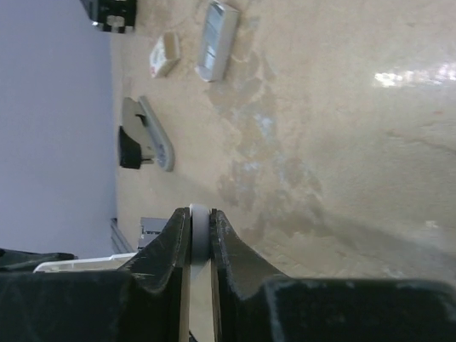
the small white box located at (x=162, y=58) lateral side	Left.
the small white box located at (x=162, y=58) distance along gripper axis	0.241 m.
